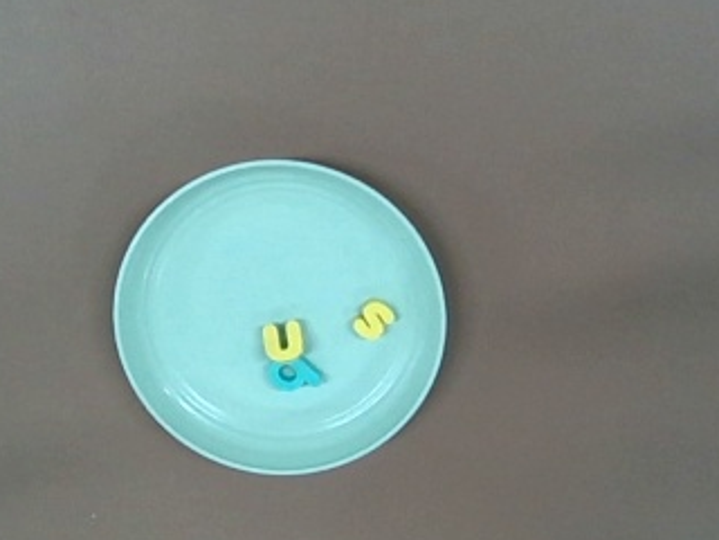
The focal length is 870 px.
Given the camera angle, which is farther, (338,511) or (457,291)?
(338,511)

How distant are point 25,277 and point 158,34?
0.555 ft

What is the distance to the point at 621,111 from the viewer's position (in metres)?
0.507

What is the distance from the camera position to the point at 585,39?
0.496 meters

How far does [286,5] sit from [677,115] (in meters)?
0.232

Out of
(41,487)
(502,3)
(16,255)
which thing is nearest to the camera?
(502,3)

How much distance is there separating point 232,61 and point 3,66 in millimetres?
131

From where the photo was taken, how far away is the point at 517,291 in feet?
1.757

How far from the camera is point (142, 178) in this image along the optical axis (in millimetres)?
515

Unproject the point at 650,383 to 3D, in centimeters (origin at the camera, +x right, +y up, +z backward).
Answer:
(18.4, -7.2, -55.2)

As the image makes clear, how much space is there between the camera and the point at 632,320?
0.541 metres

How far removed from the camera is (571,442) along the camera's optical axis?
563 millimetres

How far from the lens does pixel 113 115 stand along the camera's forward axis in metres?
0.506

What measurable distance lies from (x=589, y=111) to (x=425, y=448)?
232mm

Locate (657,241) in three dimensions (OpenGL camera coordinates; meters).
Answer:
(0.179, 0.016, -0.528)

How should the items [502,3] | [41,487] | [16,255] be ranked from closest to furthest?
[502,3], [16,255], [41,487]

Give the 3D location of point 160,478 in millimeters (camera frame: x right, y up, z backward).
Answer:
(-132, -139, -569)

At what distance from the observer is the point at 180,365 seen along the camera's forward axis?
0.541 metres

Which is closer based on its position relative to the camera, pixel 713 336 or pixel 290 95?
pixel 290 95

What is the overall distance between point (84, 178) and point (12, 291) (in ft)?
0.284

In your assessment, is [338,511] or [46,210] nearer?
[46,210]

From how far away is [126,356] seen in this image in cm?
52.0

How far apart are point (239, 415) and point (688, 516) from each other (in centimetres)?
30.8
